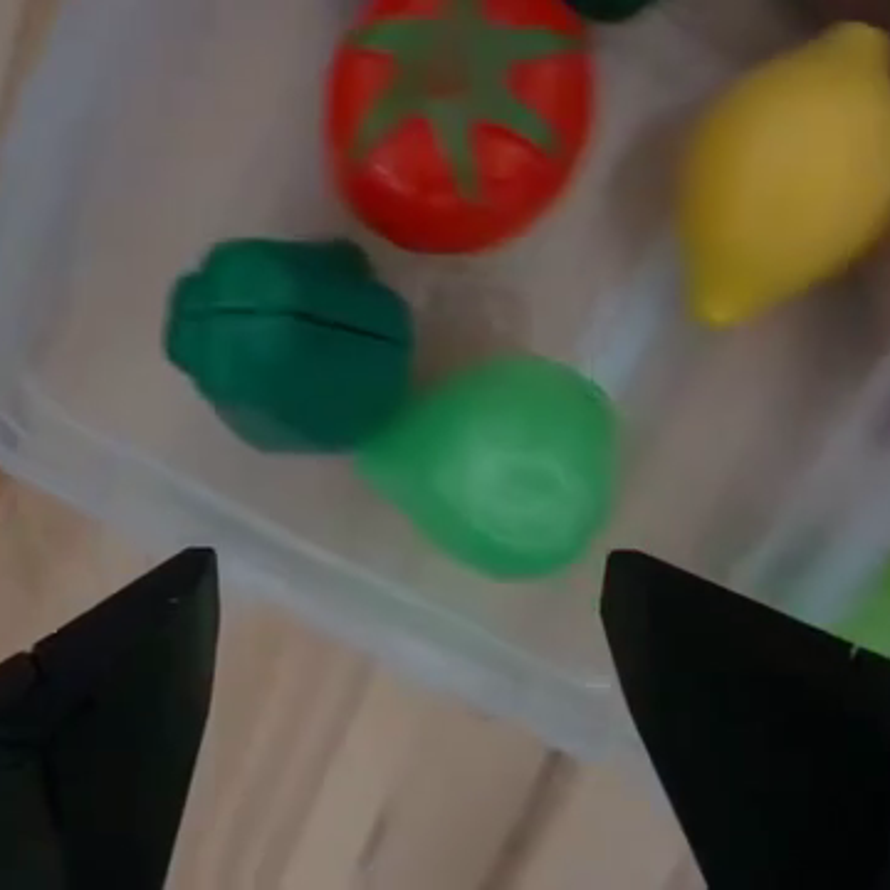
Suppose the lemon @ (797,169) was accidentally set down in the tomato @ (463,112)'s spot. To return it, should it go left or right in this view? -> right
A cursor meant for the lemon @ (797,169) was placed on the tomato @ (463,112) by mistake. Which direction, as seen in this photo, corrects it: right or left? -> right
